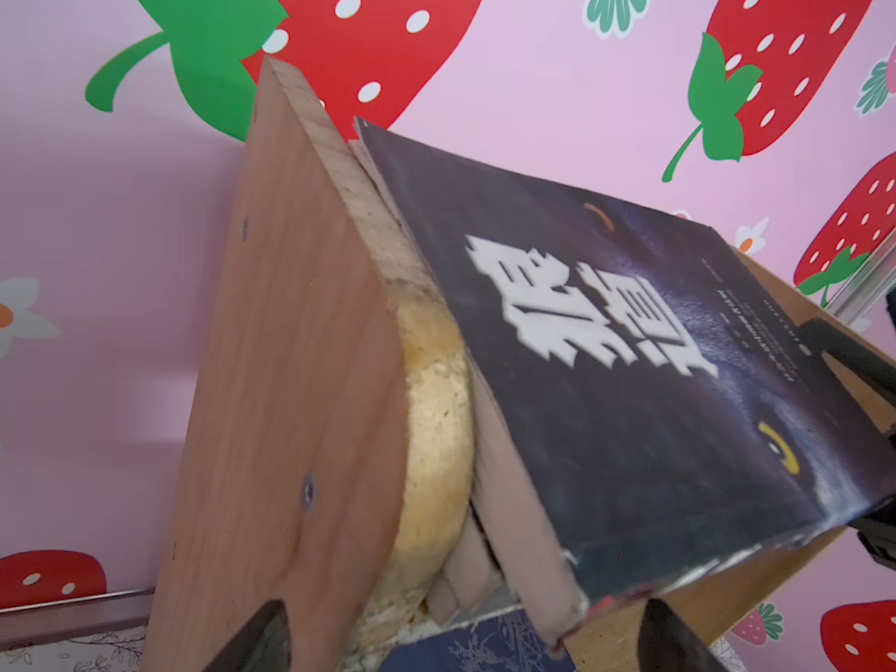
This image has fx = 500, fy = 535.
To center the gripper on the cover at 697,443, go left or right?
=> Right
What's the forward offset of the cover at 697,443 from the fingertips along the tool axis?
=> 1.7 inches
